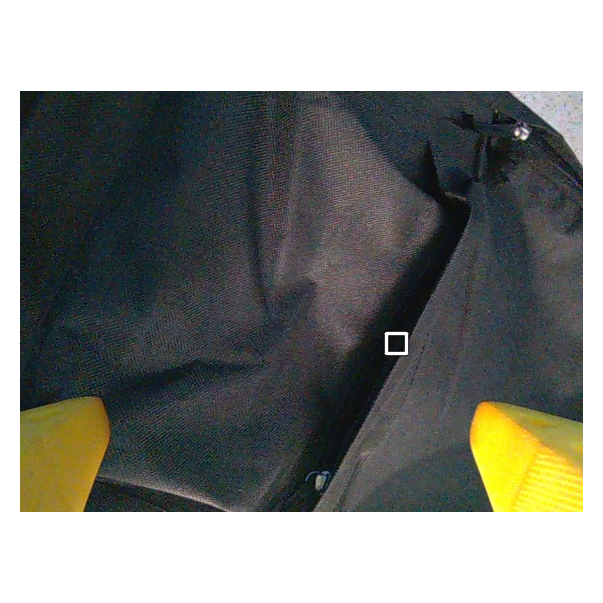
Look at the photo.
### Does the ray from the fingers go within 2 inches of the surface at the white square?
no

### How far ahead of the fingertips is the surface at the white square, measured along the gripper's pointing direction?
3.9 inches

